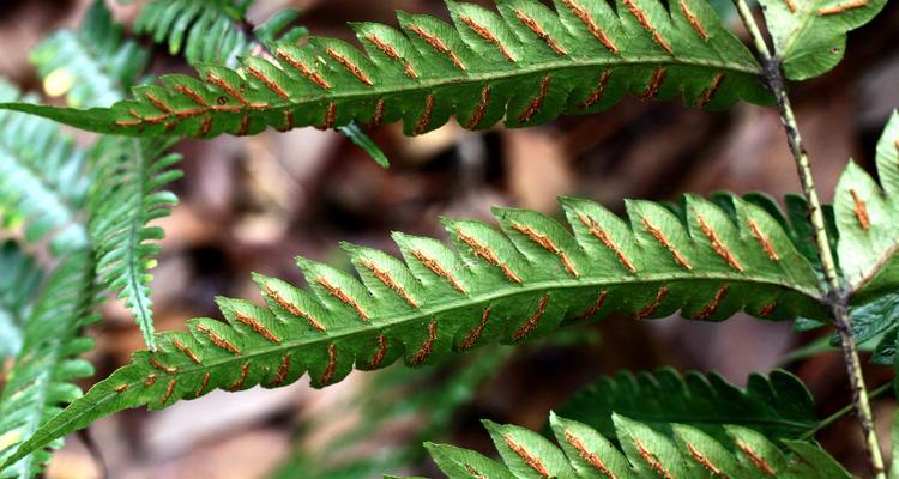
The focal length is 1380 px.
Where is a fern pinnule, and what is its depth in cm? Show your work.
Pixel: (131, 216)
Opposite edges: (131, 139), (148, 345)
Size in the image = sqrt((148 - 131)^2 + (345 - 139)^2) = 207 px
True size: about 2.7 cm
Distance = focal length * true size / size in the image = 1380 * 2.7 / 207 = 18.0 cm
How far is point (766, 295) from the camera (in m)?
0.16
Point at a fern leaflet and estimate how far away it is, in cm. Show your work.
Pixel: (698, 404)
Opposite edges: (568, 401), (813, 406)
Size in the image = sqrt((813 - 568)^2 + (406 - 401)^2) = 245 px
True size: about 3.2 cm
Distance = focal length * true size / size in the image = 1380 * 3.2 / 245 = 18.0 cm
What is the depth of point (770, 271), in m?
0.16
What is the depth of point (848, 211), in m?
0.16
